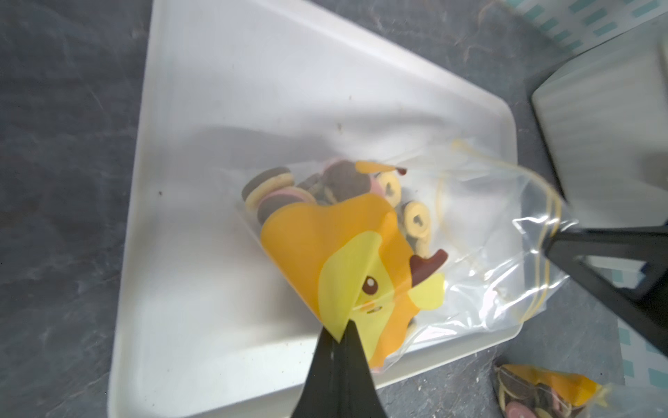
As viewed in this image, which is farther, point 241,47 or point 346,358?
point 241,47

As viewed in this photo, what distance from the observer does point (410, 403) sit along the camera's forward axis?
8.23 inches

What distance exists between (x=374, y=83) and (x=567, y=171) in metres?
0.366

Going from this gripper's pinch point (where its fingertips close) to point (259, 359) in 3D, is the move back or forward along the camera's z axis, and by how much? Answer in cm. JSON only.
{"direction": "forward", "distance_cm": 5.5}

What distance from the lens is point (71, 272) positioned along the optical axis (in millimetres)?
116

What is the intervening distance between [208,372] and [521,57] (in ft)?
1.741

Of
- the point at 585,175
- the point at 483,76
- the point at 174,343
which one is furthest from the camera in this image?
the point at 585,175

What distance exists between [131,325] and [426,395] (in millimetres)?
240

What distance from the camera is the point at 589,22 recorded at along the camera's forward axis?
45.0 centimetres

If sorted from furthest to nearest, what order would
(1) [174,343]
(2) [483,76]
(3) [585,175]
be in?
(3) [585,175] > (2) [483,76] > (1) [174,343]

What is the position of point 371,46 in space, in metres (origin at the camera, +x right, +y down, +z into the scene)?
(0.031, -0.133, 0.212)

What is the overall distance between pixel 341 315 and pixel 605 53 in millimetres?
464

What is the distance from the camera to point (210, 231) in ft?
0.470

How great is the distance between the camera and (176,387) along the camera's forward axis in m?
0.129

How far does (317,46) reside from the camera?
18.9cm

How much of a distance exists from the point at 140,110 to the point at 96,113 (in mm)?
19

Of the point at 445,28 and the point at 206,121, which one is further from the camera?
the point at 445,28

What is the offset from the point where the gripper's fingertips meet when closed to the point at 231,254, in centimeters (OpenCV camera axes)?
(-6.7, -2.0, 5.2)

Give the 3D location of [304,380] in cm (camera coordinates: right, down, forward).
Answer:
(-2.3, 11.7, 16.3)

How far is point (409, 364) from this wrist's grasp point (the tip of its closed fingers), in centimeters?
15.5

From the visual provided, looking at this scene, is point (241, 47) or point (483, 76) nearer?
point (241, 47)

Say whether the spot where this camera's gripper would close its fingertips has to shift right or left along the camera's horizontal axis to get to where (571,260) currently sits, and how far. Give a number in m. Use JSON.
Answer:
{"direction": "right", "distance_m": 0.151}

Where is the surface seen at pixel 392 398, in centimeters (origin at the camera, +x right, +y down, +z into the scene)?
(4.8, 15.8, 20.1)

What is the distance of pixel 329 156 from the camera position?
18.6 cm

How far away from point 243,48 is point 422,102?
0.569 ft

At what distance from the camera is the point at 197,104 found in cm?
14.6

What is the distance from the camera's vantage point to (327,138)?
0.613ft
